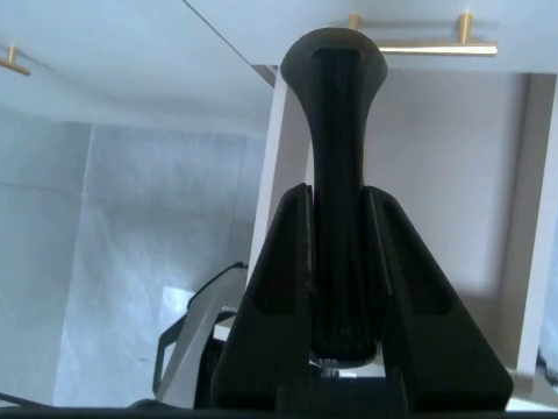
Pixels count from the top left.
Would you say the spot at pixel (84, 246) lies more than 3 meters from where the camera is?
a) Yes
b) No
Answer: b
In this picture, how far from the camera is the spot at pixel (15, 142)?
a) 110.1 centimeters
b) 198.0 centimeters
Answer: a
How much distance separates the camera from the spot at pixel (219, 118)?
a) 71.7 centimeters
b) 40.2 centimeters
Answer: a
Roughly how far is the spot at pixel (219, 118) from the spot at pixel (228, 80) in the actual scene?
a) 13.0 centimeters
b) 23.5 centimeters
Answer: b
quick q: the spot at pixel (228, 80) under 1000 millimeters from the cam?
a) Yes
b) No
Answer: a
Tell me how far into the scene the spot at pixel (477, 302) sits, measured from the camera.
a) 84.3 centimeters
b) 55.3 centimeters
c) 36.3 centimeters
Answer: b
